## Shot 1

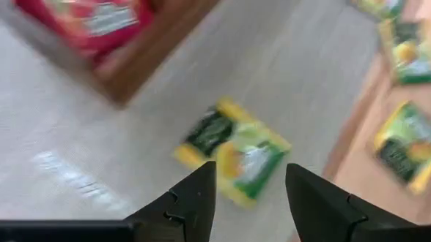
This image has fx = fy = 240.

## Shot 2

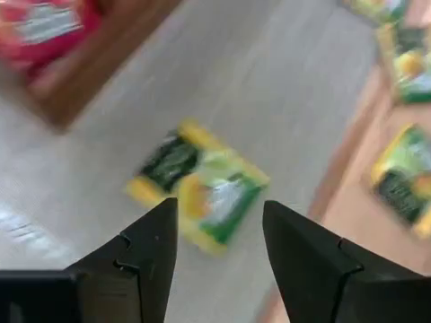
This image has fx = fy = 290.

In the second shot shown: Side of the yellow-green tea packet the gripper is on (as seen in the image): left
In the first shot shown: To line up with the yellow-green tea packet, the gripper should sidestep right.
